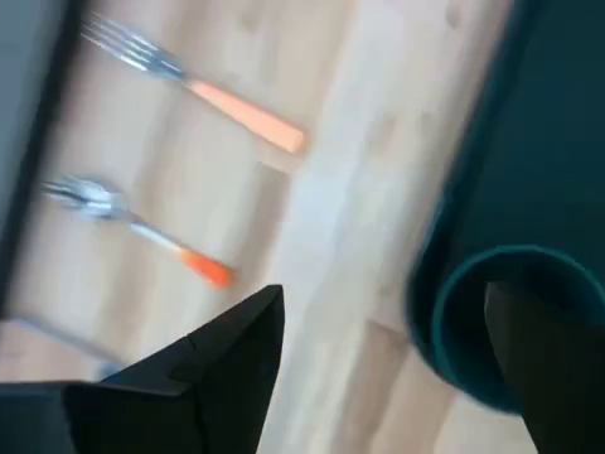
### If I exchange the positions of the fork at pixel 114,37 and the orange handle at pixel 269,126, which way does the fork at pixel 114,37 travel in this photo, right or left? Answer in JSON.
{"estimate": "right"}

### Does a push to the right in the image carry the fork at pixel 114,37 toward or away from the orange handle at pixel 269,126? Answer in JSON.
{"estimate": "toward"}

